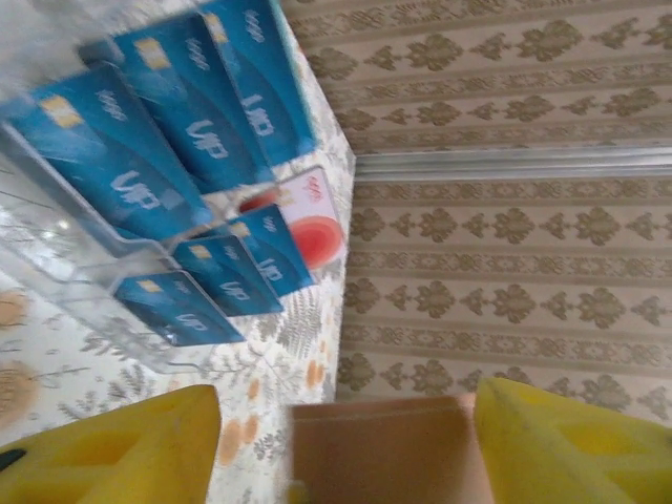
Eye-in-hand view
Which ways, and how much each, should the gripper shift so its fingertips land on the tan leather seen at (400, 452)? Right by 1.2 centimetres, down by 1.0 centimetres, back by 0.5 centimetres
